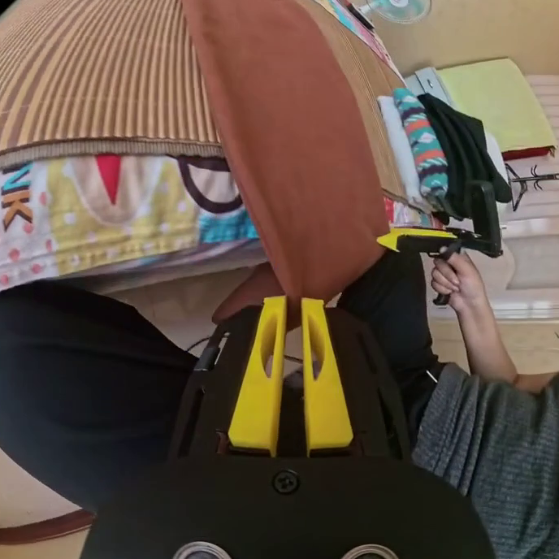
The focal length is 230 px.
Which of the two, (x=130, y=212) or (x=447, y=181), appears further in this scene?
(x=447, y=181)

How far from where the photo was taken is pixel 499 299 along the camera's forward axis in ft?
6.801

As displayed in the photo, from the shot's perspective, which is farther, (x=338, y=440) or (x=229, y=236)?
(x=229, y=236)

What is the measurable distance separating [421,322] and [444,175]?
1.590 ft

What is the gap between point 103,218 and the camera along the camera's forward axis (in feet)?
0.591

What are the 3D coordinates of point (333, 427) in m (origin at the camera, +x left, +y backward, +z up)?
(-0.016, -0.060, -0.045)

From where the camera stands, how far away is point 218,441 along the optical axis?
2.20 inches

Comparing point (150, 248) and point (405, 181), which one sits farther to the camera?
point (405, 181)

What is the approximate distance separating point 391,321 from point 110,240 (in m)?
0.642

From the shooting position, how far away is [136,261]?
0.232 m

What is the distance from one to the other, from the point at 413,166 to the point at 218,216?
2.428ft

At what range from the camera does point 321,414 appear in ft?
0.210

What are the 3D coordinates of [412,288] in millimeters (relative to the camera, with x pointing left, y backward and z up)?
(-405, -630, -21)

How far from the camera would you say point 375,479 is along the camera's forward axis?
0.039 m

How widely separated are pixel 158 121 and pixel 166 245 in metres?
0.137

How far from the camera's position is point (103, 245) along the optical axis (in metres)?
0.192

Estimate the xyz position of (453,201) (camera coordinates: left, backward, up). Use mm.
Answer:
(-564, -601, 276)

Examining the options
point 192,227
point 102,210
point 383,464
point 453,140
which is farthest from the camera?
point 453,140

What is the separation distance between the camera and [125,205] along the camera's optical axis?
192 mm

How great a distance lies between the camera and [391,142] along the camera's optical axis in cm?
68.9

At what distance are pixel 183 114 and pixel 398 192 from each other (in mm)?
642

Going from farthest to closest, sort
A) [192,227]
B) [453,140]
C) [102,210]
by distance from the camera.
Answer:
[453,140] > [192,227] > [102,210]

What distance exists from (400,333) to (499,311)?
282.4 centimetres
